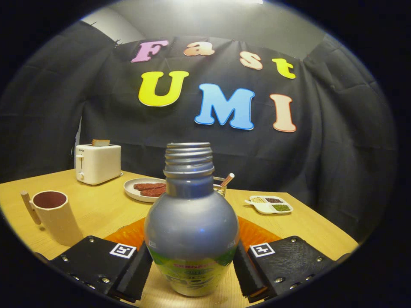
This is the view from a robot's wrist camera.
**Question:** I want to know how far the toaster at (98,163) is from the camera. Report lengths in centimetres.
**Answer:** 40.3 centimetres

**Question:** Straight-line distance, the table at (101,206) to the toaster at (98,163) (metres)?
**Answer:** 0.205 metres

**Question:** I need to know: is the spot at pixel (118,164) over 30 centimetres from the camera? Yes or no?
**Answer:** yes

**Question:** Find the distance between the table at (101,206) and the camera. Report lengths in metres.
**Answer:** 0.282 metres

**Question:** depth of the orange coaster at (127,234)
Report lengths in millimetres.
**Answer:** 80 millimetres

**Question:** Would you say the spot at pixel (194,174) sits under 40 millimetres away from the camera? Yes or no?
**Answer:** no

